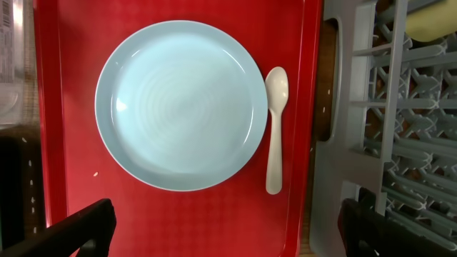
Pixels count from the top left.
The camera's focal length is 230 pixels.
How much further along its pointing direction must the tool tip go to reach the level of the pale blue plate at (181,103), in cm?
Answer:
18.3
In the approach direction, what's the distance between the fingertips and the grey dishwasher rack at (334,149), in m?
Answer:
0.167
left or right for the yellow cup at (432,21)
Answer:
right
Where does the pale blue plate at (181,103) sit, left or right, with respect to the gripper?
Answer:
left
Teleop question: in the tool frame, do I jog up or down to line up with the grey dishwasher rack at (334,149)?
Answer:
down
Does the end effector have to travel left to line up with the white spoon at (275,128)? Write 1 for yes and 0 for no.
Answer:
0
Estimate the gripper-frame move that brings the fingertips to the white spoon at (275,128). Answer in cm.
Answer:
right: 5.7, down: 5.3, forward: 18.6
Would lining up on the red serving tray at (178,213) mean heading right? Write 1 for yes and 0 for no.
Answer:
0
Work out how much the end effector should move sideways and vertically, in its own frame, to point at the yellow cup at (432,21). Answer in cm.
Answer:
right: 22.0, up: 6.8
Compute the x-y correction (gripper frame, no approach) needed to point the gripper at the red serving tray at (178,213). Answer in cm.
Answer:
left: 6.1, down: 14.8
